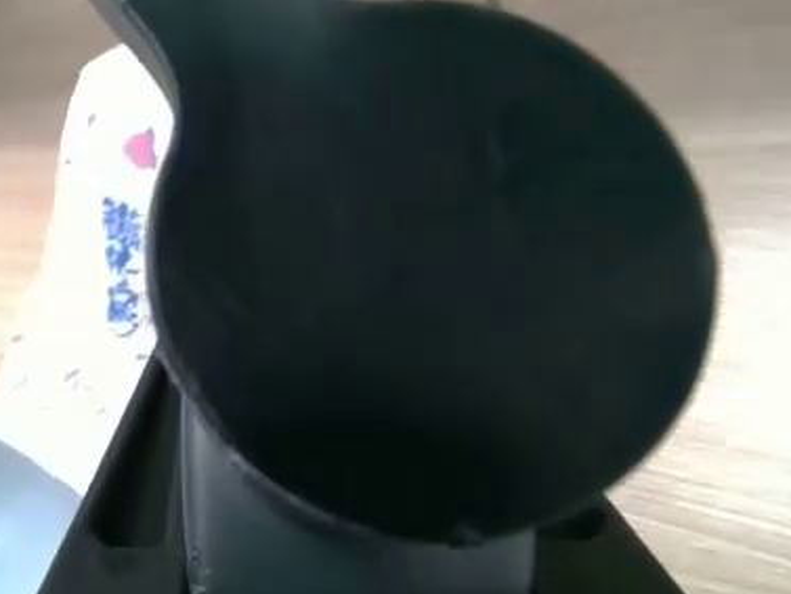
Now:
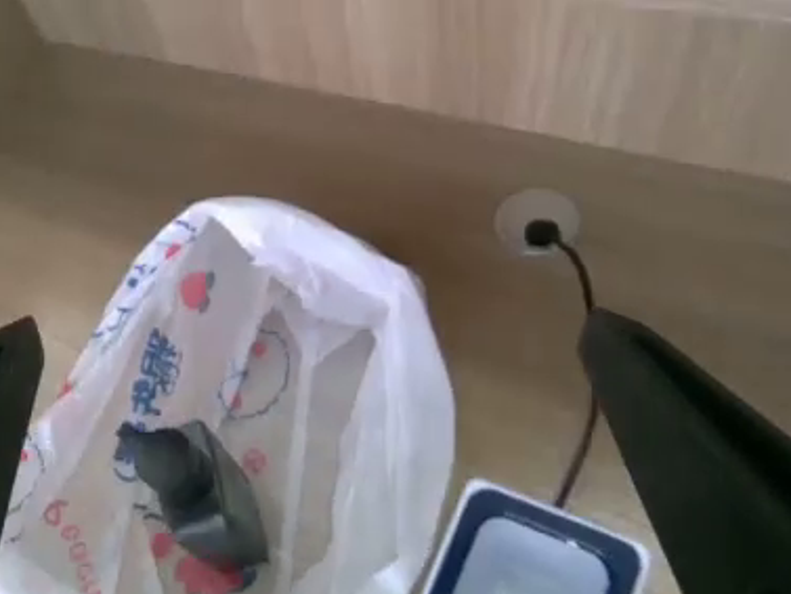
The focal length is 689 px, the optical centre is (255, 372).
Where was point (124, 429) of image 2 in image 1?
[109, 293]
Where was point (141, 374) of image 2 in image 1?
[107, 241]
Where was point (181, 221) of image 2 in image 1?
[82, 89]
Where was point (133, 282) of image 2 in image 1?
[68, 161]
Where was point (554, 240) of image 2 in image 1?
out of view
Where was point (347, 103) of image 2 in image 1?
out of view
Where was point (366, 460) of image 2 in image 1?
hidden
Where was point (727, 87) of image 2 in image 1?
out of view
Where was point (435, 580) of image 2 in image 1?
hidden
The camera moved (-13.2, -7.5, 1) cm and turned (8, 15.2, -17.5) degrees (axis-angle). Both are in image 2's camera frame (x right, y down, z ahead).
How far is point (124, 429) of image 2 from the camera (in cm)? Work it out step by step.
Same point in image 1: (109, 293)
Lens distortion: small
Corrected for the turn = (109, 293) rotated by (-8, -15.2, 17.5) degrees = (-73, 313)
Shift in x = -73 - 124 = -197 px
Pixels from centre = -73 - 255 = -328 px
Depth = (focal length · move right - pixels from centre · move ahead) / shift = (689 · (-13.2) - (-328) · 1) / (-197) = (-9094.8 - (-328)) / (-197) = -8766.8 / (-197) = 44.5 cm
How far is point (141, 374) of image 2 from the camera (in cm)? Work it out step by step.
Same point in image 1: (107, 241)
Lens distortion: small
Corrected for the turn = (107, 241) rotated by (-8, -15.2, 17.5) degrees = (-56, 261)
Shift in x = -56 - 141 = -197 px
Pixels from centre = -56 - 255 = -311 px
Depth = (focal length · move right - pixels from centre · move ahead) / shift = (689 · (-13.2) - (-311) · 1) / (-197) = (-9094.8 - (-311)) / (-197) = -8783.8 / (-197) = 44.6 cm
